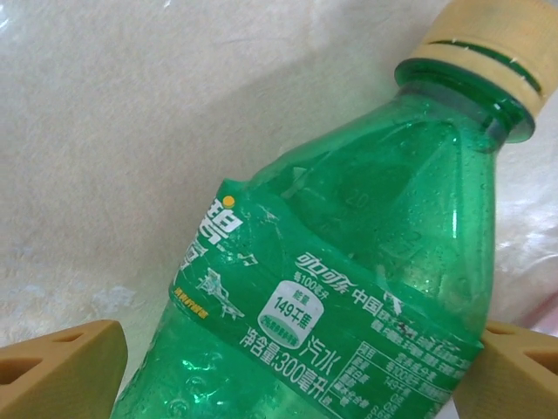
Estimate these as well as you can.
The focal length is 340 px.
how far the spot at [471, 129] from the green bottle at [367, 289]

About 38 mm.

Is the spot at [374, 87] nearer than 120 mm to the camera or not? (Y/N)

Y.

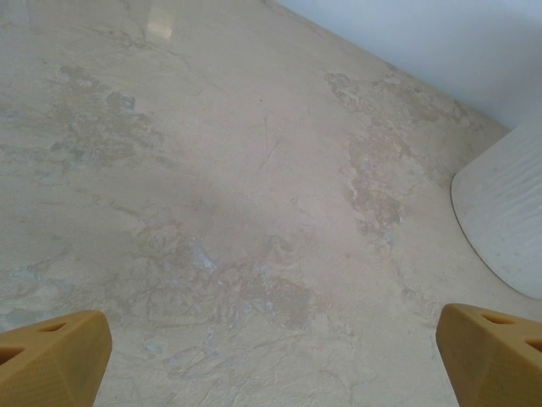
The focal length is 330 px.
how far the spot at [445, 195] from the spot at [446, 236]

About 76 mm.

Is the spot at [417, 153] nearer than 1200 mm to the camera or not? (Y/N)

Y.

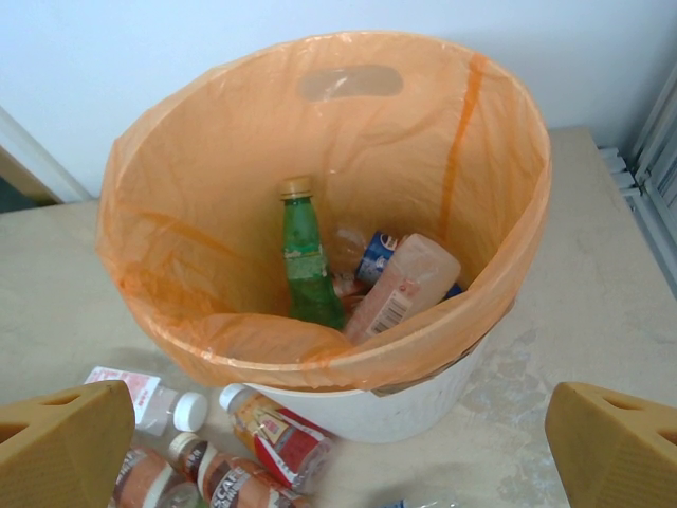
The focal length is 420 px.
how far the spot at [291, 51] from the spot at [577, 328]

About 403 mm.

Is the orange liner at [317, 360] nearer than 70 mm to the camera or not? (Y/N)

N.

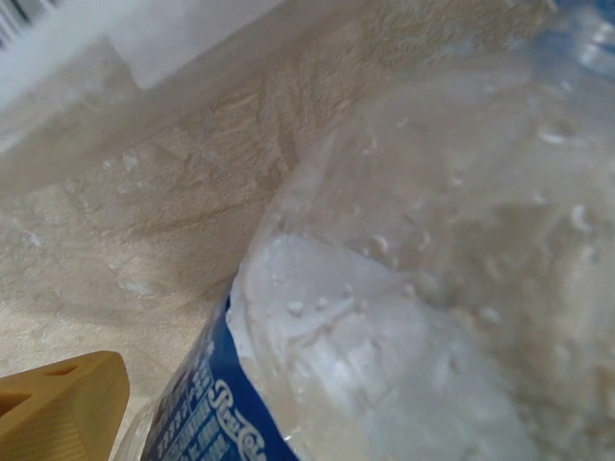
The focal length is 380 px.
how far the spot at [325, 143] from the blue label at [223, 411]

About 53 mm.

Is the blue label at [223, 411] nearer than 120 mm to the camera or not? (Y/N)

Y.

